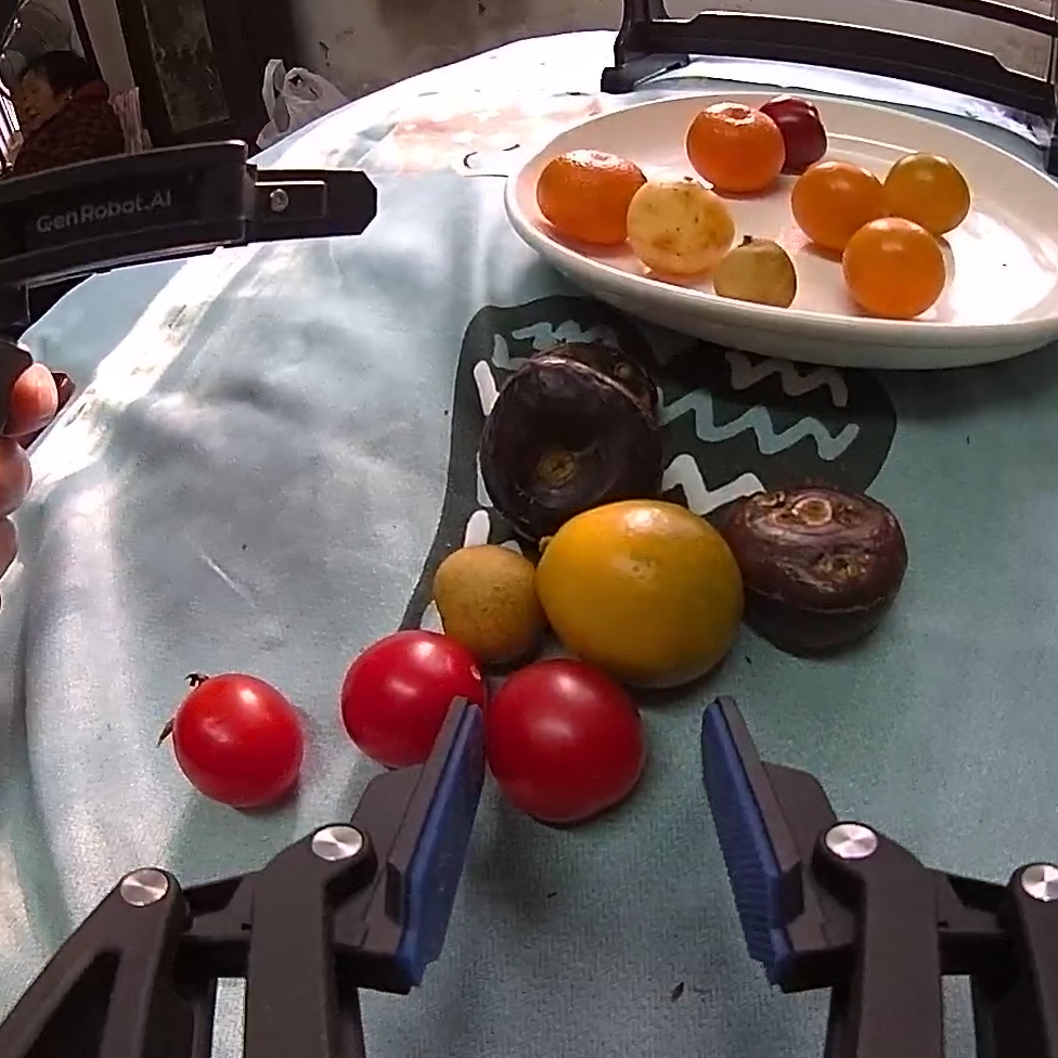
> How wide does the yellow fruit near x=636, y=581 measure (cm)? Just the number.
4.1
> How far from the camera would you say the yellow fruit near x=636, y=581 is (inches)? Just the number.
4.9
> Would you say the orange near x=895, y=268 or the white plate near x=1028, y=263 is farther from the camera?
white plate
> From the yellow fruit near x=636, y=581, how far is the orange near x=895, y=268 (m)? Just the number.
0.144
